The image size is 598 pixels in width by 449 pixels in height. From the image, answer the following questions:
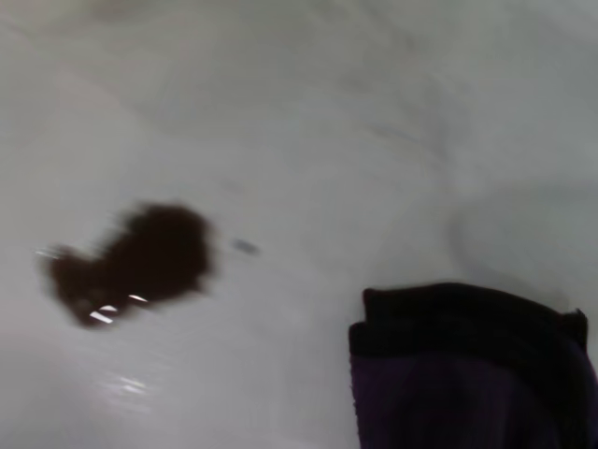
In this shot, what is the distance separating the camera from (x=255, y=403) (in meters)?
0.223

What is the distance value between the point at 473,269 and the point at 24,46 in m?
0.202

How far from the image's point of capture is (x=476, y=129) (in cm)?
21.5

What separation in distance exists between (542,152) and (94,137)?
17.5cm

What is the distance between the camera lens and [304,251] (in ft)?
0.727

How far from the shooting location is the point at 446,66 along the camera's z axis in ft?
0.715

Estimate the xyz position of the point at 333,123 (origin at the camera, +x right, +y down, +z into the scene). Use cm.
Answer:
(1.1, -4.0, 22.2)

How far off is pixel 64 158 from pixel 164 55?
5.9cm

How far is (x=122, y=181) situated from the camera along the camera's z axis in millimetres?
229

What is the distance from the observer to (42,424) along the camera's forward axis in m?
0.229

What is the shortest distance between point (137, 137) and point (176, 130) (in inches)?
0.62

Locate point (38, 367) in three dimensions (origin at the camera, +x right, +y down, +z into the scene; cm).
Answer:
(-10.8, 5.7, 23.1)

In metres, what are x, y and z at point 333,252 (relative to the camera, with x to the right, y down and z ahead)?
(0.011, 0.010, 0.221)

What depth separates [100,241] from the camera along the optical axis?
0.230 m

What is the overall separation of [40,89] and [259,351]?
5.48 inches

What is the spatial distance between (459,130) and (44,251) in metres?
0.171

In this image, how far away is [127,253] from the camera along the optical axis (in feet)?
0.751

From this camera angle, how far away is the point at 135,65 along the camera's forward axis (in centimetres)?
23.1
